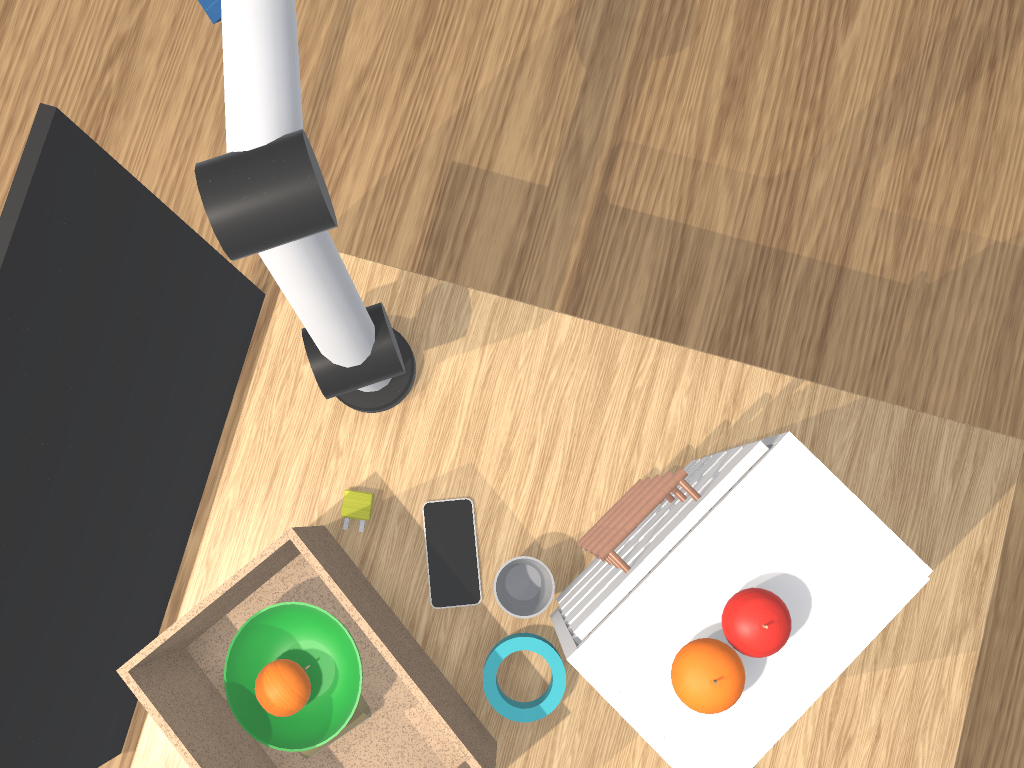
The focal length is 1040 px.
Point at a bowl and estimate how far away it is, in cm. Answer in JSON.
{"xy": [305, 647], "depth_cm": 138.1}
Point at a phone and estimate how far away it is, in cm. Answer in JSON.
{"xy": [452, 553], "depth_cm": 144.2}
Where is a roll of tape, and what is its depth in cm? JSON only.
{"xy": [531, 707], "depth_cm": 138.1}
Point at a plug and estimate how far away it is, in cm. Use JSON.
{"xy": [357, 507], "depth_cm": 144.2}
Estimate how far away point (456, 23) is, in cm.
229.3
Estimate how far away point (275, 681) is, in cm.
131.1
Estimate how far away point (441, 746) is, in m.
1.415
